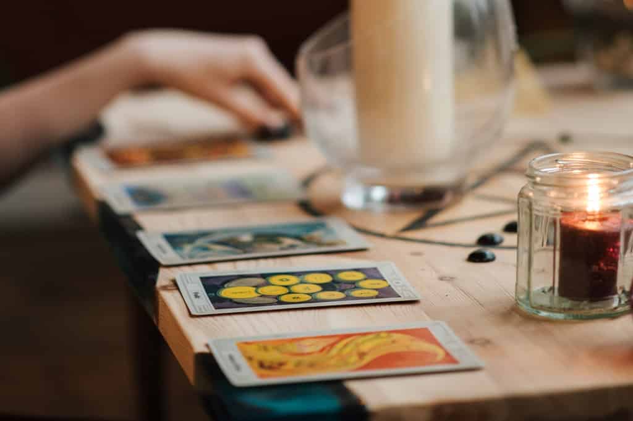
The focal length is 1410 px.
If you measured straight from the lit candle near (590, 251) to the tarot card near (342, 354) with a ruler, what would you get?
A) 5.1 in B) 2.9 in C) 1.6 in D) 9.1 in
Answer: A)
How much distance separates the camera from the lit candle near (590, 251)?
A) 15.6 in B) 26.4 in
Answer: B)
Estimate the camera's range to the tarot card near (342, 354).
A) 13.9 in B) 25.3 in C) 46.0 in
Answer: B)
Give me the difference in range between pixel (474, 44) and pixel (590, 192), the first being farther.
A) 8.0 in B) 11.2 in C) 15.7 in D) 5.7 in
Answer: A)
